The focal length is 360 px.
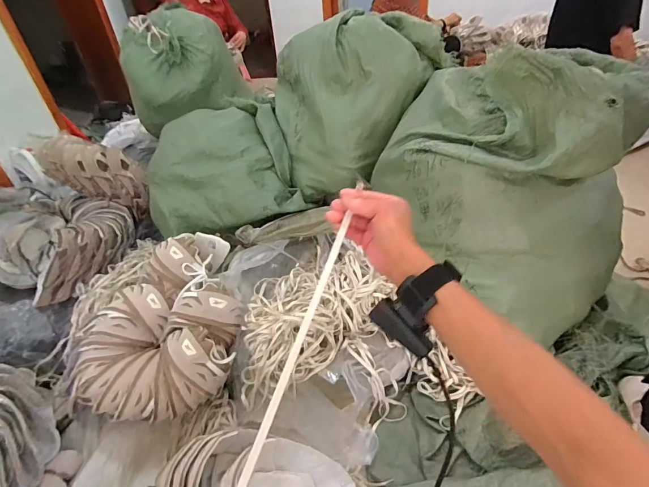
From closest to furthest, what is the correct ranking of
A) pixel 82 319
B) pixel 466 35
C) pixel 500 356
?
pixel 500 356 → pixel 82 319 → pixel 466 35

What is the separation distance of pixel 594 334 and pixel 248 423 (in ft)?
2.669

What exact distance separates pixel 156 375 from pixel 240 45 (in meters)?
2.291

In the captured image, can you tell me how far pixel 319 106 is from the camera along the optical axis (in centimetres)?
107.0

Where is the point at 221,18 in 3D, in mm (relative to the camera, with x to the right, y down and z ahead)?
(-701, -1528, 2419)

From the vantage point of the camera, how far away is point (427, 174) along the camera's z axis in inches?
31.61

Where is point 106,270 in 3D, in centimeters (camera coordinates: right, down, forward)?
(-65.0, 8.0, 106.4)

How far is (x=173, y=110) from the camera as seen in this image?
129.8 centimetres

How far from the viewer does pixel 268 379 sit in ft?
2.404

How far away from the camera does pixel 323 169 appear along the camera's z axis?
109.8 centimetres

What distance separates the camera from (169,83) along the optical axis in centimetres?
126.3

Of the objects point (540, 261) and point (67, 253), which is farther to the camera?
point (67, 253)

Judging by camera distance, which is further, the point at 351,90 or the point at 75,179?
the point at 75,179

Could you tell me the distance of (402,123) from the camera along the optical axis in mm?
1010

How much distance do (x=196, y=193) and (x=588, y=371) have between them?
42.45 inches

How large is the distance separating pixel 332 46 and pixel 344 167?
13.55 inches

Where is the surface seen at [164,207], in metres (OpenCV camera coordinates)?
(-0.498, -0.112, 1.109)

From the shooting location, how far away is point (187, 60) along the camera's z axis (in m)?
1.277

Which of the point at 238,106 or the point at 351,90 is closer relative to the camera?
the point at 351,90

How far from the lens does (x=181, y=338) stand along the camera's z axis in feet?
2.465

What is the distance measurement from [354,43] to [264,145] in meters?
0.396

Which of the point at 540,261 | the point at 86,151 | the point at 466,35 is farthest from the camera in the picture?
the point at 466,35

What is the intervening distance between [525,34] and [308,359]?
2.469 meters
